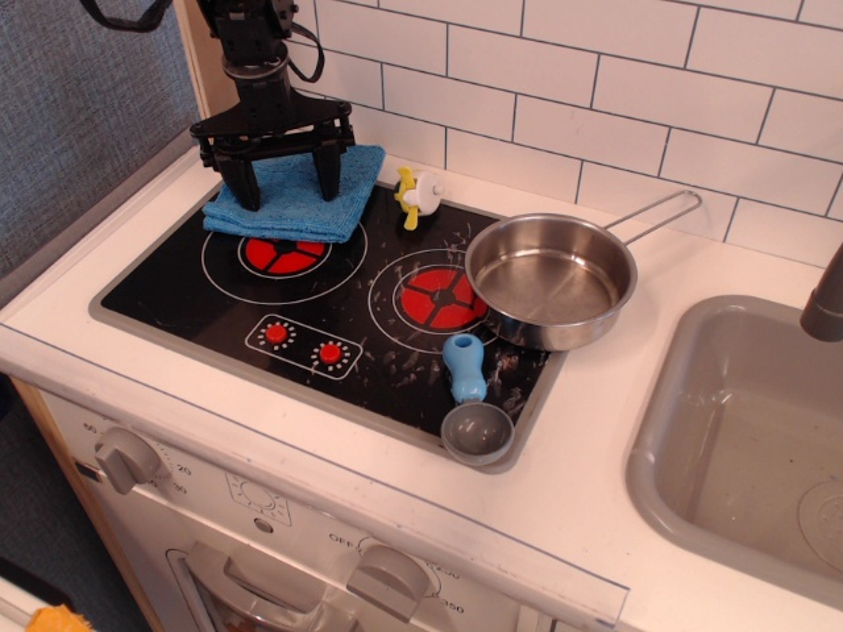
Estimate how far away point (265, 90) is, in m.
0.48
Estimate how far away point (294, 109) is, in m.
0.52
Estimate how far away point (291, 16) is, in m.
0.47
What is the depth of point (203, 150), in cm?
52.1
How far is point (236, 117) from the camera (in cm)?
51.5
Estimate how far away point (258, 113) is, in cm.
49.5
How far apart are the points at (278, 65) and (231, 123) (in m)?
0.06
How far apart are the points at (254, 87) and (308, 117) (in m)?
0.04
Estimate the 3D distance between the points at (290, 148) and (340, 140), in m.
0.03
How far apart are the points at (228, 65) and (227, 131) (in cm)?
4.7
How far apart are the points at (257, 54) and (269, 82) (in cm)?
2.0
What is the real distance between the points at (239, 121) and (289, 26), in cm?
7.3
